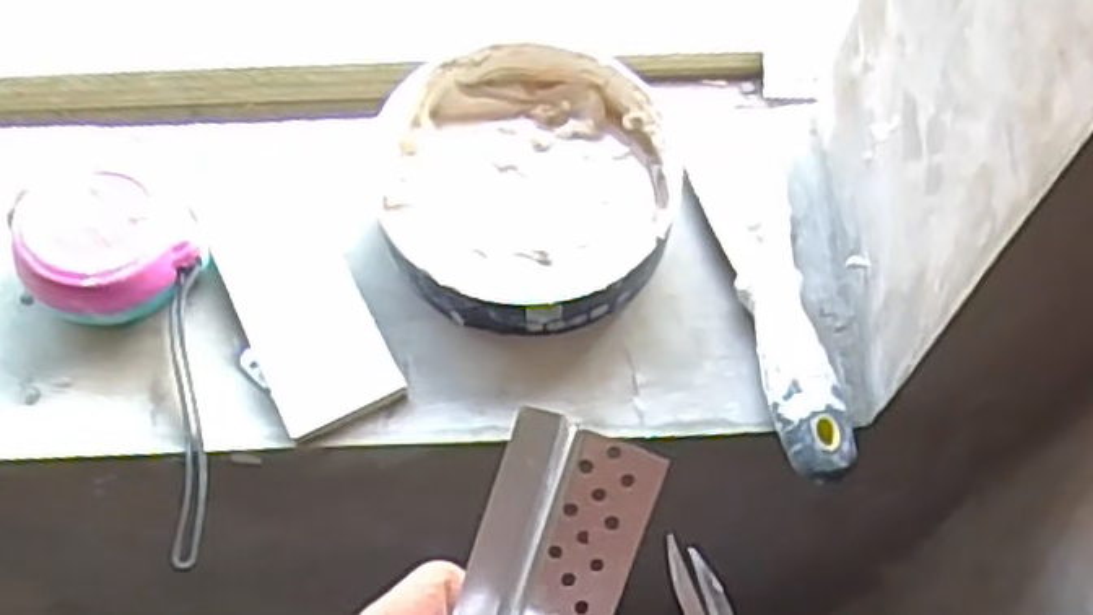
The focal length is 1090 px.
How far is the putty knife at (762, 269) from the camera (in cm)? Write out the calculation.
Edges: (720, 112), (818, 480)
Physical span across the view ≈ 18.2 cm
Span in pixels = √((818 − 720)² + (480 − 112)²) = 381 px
Distance from the camera = focal length × physical span ÷ span in pixels = 1090 × 18.2 ÷ 381 = 52.1 cm
